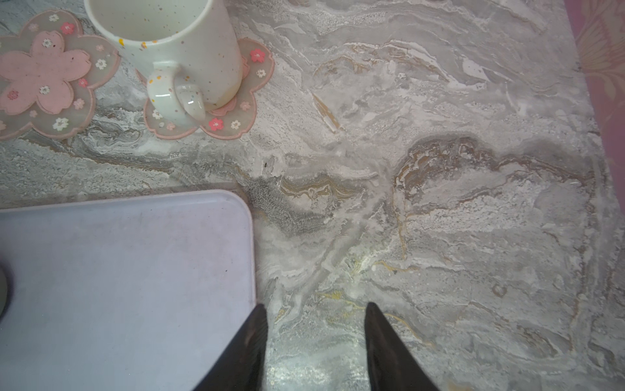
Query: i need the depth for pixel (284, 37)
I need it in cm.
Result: 26.6
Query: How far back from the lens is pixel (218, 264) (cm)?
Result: 21.0
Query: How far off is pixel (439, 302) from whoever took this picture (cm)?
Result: 21.3
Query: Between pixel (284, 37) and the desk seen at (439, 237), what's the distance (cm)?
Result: 27.6
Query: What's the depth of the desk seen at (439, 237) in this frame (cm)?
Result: 22.5
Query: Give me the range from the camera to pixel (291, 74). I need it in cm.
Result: 25.7
